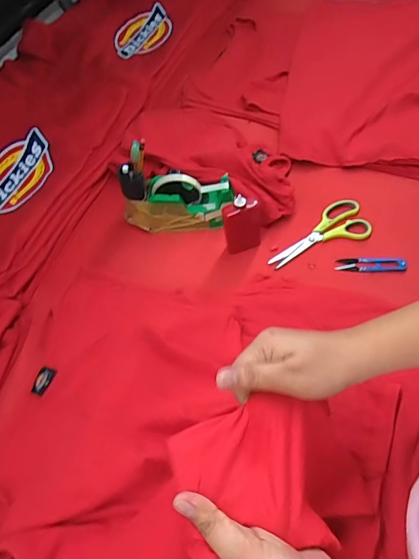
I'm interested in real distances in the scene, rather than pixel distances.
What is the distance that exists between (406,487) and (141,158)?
1.801ft

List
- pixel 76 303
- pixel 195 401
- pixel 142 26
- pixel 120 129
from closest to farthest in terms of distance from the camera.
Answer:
pixel 195 401 → pixel 76 303 → pixel 120 129 → pixel 142 26

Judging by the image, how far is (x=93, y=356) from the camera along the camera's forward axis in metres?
0.583

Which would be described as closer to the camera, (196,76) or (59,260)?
(59,260)

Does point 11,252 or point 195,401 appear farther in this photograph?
point 11,252

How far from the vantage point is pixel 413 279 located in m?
0.616

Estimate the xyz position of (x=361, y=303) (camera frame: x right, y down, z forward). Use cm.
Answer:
(22.5, 3.5, 59.9)

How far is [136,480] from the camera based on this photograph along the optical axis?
460 mm

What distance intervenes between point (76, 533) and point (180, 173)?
505 millimetres

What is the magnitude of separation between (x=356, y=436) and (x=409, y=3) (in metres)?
1.066

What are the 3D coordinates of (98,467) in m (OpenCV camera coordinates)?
(-0.133, 0.225, 0.480)

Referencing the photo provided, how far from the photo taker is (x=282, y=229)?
68.8 centimetres

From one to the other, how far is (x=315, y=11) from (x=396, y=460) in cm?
104.3

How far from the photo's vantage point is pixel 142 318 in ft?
1.948

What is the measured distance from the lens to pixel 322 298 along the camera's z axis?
60.4 centimetres

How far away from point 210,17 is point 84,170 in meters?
0.561

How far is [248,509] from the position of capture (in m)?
0.309

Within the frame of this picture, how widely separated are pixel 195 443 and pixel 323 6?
1117 millimetres

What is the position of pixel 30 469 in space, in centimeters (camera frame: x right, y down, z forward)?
(-22.4, 23.8, 50.4)

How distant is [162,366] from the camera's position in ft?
1.779

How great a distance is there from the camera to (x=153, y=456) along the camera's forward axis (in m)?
0.468

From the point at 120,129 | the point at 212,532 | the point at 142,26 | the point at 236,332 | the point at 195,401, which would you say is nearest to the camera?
the point at 212,532

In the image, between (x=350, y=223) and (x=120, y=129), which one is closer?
(x=350, y=223)
